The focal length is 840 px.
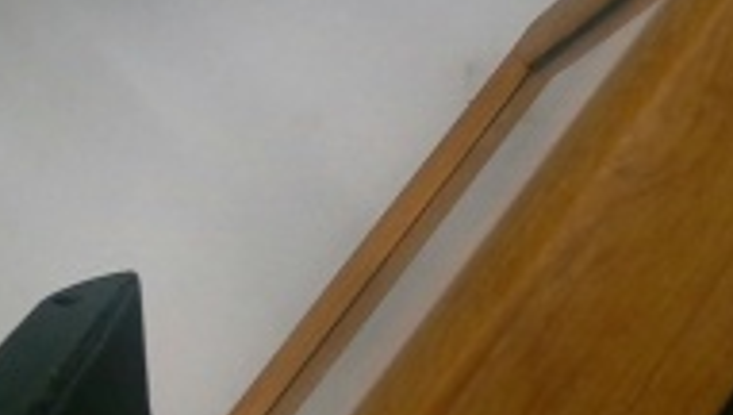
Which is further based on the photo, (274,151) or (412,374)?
(274,151)

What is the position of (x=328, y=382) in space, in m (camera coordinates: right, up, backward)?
(-0.008, -0.037, -0.174)

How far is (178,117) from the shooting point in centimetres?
21.3

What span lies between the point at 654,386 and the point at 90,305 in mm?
58

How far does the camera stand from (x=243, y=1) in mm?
222

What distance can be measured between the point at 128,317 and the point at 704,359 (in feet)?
0.196

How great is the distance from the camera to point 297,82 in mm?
210

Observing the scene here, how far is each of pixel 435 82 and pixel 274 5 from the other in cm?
4.9

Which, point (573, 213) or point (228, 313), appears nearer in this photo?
point (573, 213)

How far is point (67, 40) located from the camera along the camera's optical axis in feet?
0.751

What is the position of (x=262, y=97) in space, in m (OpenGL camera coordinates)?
(-0.026, 0.027, -0.210)

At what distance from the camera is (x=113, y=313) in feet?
0.291

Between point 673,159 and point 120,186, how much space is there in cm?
17.1

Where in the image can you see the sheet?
(9,32)

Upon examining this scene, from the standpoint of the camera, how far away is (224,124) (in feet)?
0.688

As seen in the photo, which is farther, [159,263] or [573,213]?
[159,263]

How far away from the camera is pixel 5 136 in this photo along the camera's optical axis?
22.2 cm

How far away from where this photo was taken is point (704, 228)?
0.061 meters
